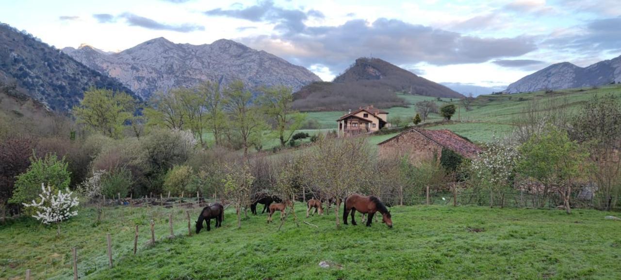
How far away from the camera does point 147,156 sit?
3831cm

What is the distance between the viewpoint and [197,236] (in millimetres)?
18141

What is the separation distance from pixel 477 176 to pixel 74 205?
30.1 metres

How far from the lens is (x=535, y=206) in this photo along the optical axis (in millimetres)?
22734

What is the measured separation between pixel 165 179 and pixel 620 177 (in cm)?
3824

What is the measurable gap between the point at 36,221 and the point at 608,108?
41.8 meters

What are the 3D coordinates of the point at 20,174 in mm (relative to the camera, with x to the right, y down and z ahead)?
(-22820, 2726, 26016)

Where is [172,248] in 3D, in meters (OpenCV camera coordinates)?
(-6.48, 5.07, 15.54)

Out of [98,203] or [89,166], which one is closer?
[98,203]

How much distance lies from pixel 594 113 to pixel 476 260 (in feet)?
65.9

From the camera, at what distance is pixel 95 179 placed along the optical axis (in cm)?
3197

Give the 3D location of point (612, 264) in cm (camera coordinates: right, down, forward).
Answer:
(952, 392, 1042)

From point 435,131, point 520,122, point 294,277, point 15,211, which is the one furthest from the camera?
point 435,131

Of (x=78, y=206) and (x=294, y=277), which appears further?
(x=78, y=206)

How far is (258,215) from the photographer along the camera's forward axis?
23016 mm

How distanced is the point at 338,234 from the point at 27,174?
939 inches

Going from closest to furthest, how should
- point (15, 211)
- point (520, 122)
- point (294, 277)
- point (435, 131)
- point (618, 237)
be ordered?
point (294, 277) → point (618, 237) → point (15, 211) → point (520, 122) → point (435, 131)

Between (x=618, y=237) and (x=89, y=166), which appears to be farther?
(x=89, y=166)

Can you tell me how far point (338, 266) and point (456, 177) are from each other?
25.3 m

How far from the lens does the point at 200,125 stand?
179 ft

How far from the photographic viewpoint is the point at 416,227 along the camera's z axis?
15.7 meters

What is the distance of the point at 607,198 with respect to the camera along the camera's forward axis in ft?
67.3

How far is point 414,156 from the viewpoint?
123ft
